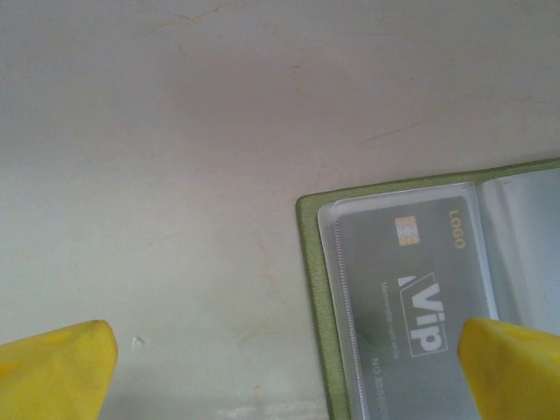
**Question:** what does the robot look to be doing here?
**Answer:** probably handling a card holder

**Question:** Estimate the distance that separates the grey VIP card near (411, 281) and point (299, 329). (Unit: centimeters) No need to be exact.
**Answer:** roughly 5 centimeters

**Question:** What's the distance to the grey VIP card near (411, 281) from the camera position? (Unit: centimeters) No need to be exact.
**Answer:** roughly 14 centimeters

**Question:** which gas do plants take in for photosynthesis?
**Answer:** carbon dioxide

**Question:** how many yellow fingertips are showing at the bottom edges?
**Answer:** two

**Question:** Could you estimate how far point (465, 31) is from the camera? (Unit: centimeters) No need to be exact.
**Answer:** roughly 16 centimeters

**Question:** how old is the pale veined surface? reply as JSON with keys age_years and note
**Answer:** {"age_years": null, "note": "can't tell age from a photo"}

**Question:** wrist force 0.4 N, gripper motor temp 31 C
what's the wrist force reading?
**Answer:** 0.4 N

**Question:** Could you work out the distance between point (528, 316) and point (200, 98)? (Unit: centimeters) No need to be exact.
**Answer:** roughly 16 centimeters

